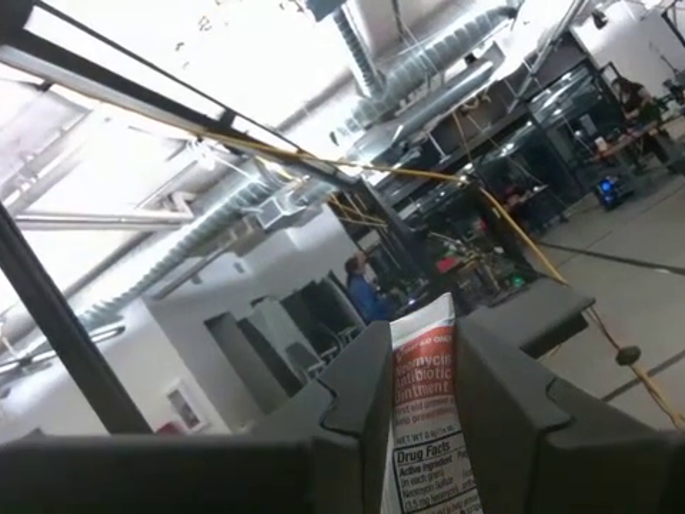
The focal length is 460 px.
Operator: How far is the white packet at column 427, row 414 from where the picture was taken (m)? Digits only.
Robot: 0.097
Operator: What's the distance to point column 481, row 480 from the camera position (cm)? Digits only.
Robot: 8.5
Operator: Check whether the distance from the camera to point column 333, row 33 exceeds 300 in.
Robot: No
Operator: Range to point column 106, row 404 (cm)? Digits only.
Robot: 62.1
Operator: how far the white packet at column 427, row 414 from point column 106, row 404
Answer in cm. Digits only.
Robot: 63.5
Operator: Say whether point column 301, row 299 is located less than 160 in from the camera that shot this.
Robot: No
